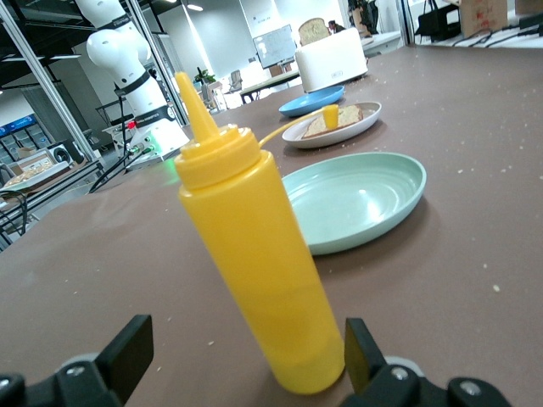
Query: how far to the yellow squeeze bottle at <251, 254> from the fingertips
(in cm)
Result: 4.2
